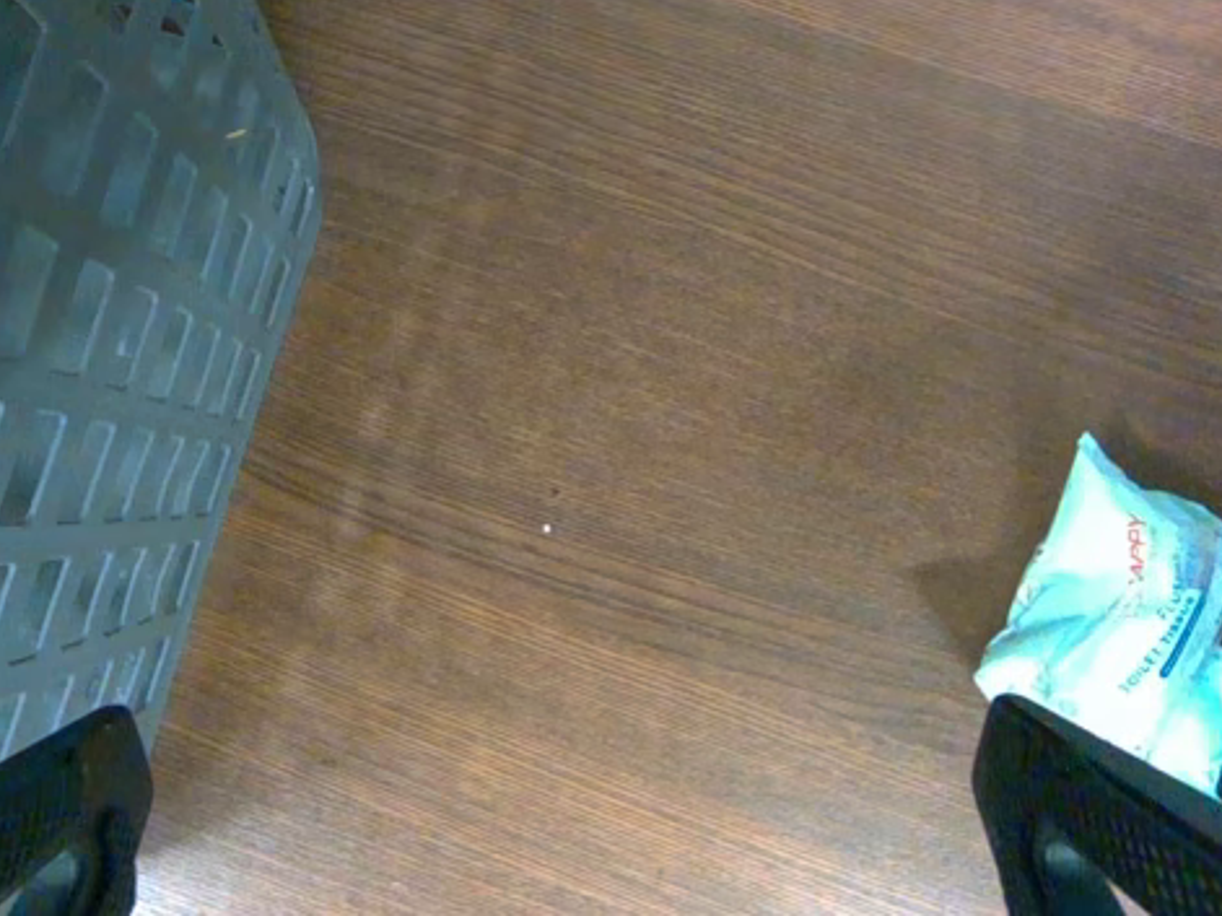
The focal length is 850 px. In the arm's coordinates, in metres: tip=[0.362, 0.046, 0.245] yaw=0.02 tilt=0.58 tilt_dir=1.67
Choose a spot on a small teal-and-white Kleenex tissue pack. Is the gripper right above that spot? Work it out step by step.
Small teal-and-white Kleenex tissue pack: pixel (1140, 574)
Spot straight below the gripper: (600, 608)
Offset right in the picture ≈ 0.197 m
Offset up in the picture ≈ 0.015 m
Picture right, in the arm's axes = (cos(yaw), sin(yaw)) = (cos(0.02), sin(0.02)) = (1.000, 0.020)
Picture up, in the arm's axes = (-sin(yaw), cos(yaw)) = (-0.020, 1.000)
Move = offset right × picture right + offset up × picture up = 0.197 × (1.000, 0.020) + 0.015 × (-0.020, 1.000) = (0.197, 0.019) m
Goal = tip + move = (0.362, 0.046) + (0.197, 0.019) = (0.559, 0.065) m
Length of the move = √(0.197² + 0.019²) = 0.198 m
Lined up (within 0.02 m)? 0.198 ≥ 0.02, so no
